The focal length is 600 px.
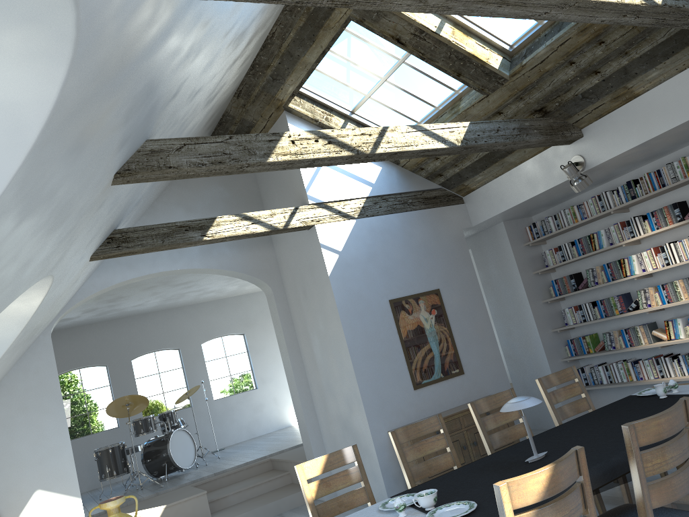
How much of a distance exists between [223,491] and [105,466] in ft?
6.97

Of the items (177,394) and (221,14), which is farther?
(177,394)

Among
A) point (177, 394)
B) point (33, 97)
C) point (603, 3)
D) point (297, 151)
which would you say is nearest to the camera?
point (33, 97)

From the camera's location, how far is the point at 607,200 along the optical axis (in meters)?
6.97

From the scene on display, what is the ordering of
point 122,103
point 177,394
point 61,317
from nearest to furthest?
point 122,103 → point 61,317 → point 177,394

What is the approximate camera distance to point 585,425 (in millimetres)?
3957

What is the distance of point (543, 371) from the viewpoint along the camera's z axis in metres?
7.76

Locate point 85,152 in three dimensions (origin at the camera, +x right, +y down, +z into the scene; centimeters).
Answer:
(-124, -51, 285)

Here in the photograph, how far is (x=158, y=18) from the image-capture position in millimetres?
2414

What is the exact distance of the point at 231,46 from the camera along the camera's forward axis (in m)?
4.40

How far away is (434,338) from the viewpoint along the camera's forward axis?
698 cm

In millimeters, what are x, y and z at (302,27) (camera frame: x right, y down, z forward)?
(-398, -2179, 5643)

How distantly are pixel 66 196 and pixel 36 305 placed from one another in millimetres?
2157

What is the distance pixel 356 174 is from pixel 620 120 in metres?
2.89

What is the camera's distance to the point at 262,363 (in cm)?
1265

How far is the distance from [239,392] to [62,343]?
3531 millimetres

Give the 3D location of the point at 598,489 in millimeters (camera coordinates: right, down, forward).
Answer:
(1237, 1122, 2906)

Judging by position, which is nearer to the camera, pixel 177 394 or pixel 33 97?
pixel 33 97

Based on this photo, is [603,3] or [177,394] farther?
[177,394]

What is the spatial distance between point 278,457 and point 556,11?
277 inches

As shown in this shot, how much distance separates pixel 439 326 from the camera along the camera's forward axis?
23.2 ft

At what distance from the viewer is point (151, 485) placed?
29.4 ft

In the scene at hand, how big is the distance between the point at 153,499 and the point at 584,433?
6046 mm
